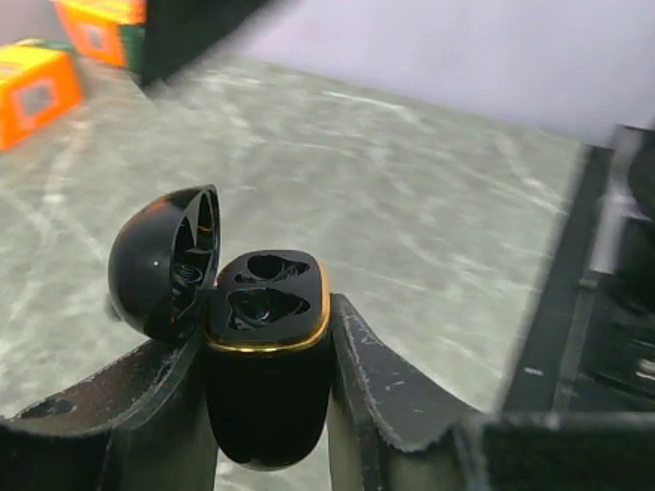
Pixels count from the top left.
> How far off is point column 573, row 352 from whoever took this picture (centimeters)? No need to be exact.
44 cm
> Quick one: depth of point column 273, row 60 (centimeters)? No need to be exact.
84 cm
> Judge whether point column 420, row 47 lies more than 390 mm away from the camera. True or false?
true
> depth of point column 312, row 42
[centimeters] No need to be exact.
79 cm
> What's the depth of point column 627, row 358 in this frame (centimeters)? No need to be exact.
42 cm
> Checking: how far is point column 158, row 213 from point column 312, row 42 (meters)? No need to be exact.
0.74 m
